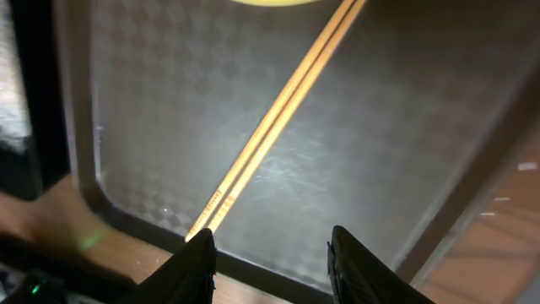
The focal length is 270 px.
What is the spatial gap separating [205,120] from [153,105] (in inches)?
1.67

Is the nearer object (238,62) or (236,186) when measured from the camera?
(238,62)

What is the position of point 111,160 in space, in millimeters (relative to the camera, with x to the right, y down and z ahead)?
(-137, 8, 240)

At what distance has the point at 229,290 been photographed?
0.896ft

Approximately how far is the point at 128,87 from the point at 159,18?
0.059m

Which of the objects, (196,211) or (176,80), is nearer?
(176,80)

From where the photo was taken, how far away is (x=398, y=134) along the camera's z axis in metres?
0.173

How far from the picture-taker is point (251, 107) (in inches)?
7.47

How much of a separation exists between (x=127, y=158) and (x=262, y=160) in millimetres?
121

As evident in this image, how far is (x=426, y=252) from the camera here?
203mm

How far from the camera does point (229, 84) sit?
0.187m

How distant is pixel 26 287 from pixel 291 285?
0.306m

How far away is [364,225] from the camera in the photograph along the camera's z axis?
0.677ft

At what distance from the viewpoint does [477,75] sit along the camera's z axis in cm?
15.0

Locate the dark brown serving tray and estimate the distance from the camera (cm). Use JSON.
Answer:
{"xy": [405, 127], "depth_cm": 17.1}

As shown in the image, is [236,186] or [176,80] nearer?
[176,80]

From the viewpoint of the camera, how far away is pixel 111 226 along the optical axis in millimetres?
263

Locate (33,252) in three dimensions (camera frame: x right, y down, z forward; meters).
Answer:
(-0.290, 0.127, 0.336)
